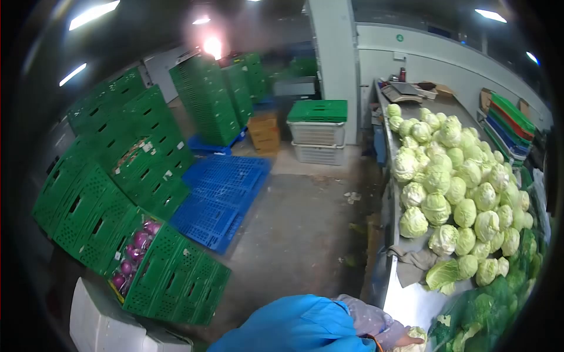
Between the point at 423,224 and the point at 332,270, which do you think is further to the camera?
the point at 332,270

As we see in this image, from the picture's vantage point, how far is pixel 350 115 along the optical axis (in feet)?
6.079

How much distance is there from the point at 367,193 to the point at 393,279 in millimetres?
1347

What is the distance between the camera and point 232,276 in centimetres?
132.7

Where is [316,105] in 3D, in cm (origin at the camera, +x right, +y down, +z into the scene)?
(36.5, -74.2, 188.9)

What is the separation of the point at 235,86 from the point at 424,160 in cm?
262.8

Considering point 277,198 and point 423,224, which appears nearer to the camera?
point 423,224

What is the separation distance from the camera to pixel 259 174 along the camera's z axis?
209.1cm

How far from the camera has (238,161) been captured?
233.9 cm

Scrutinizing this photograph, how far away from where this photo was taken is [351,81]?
1.654 m

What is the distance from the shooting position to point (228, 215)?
1725 mm

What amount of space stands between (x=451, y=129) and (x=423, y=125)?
208 millimetres

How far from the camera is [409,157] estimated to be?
0.648m

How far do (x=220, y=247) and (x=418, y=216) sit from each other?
1.538 m

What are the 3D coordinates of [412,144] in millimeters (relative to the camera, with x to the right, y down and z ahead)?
(730, -156, 831)

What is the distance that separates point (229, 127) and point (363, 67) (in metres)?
2.082

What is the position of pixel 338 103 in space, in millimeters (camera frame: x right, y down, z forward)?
(605, -762, 1822)

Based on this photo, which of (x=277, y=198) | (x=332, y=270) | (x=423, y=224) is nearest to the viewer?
(x=423, y=224)

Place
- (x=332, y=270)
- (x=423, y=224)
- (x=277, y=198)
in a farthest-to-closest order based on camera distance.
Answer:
(x=277, y=198)
(x=332, y=270)
(x=423, y=224)

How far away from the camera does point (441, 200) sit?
448mm

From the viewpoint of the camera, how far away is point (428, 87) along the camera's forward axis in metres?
1.372

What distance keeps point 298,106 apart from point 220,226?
1.490m
